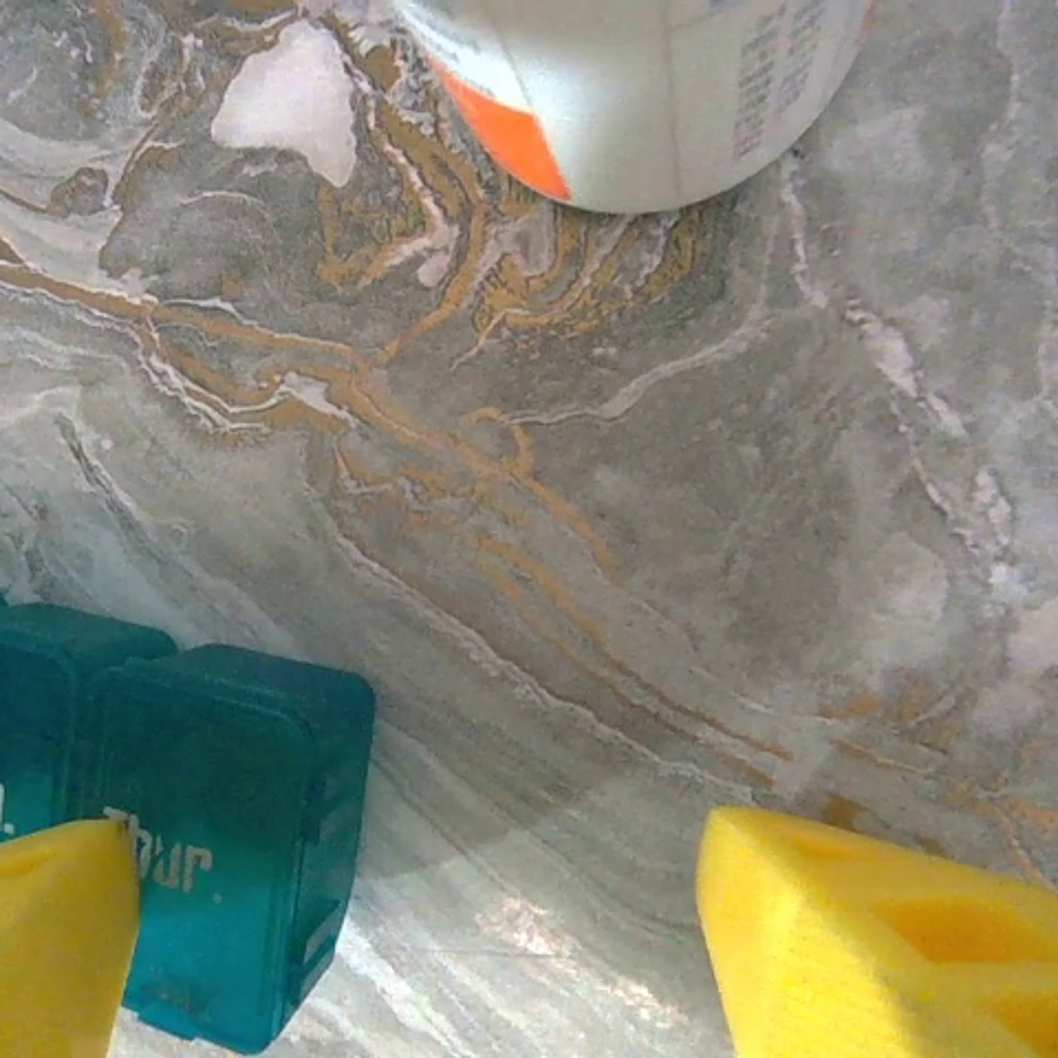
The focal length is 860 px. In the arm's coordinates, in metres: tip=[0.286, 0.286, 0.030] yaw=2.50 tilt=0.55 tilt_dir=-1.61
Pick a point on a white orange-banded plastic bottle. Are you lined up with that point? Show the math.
White orange-banded plastic bottle: pixel (618, 104)
Going straight down, the gripper lands at: (456, 814)
Gap right in the image ≈ 0.025 m
Gap up in the image ≈ 0.069 m
Image right, in the arm's axes = (cos(yaw), sin(yaw)) = (cos(2.50), sin(2.50)) = (-0.801, 0.598)
Image up, in the arm's axes = (-sin(yaw), cos(yaw)) = (-0.598, -0.801)
Move = gap right × image right + gap up × image up = 0.025 × (-0.801, 0.598) + 0.069 × (-0.598, -0.801) = (-0.061, -0.040) m
New position = tip + move = (0.286, 0.286) + (-0.061, -0.040) = (0.225, 0.246) m
Length of the move = √((-0.061)² + (-0.040)²) = 0.073 m
Lined up (within 0.02 m)? 0.073 ≥ 0.02, so no
